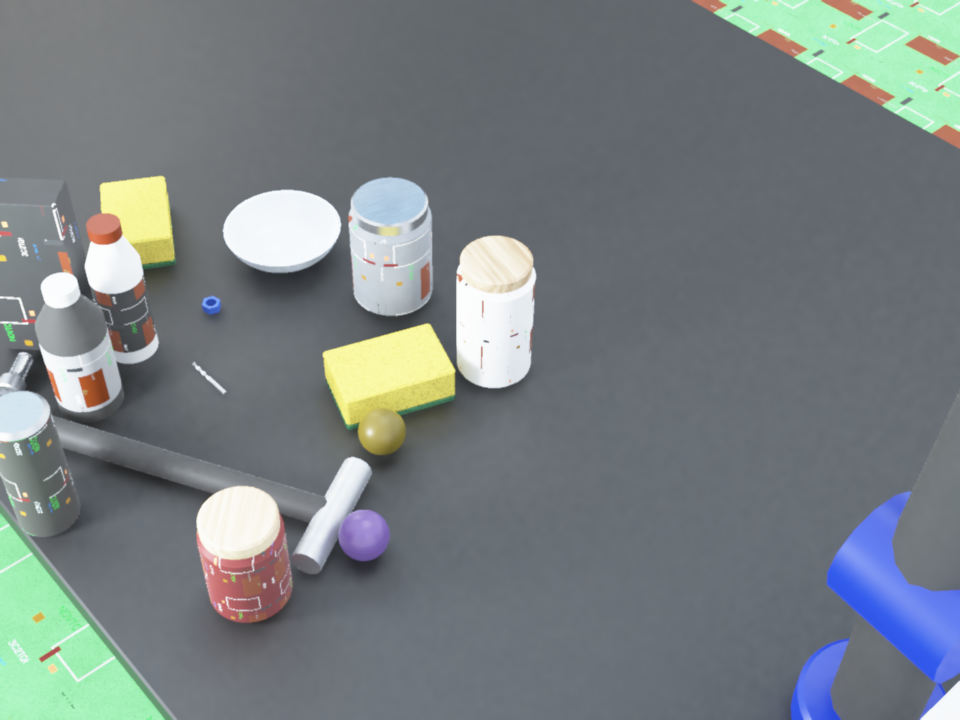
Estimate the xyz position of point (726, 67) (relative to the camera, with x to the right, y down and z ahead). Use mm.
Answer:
(303, -360, 1674)

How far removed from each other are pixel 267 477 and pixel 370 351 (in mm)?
153

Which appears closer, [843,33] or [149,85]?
[149,85]

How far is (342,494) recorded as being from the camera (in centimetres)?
117.1

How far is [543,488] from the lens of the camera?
1212 mm

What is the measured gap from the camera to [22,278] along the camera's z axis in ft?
4.110

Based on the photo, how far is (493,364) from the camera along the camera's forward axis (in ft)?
4.151

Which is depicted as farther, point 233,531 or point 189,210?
point 189,210

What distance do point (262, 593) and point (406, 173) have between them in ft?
1.958

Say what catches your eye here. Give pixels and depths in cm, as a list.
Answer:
- bottle (120, 290): 124.4 cm

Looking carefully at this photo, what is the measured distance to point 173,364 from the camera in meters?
1.311

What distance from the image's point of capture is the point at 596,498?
120.5cm

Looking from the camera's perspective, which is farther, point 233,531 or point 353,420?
point 353,420

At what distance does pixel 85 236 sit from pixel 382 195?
35.1 centimetres

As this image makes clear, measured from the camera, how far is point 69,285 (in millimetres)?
1173

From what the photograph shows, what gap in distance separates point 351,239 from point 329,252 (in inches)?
4.60

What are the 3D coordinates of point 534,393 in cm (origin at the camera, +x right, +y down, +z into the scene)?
(5.2, 3.2, 129.2)

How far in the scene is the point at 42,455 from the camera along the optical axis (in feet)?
3.601
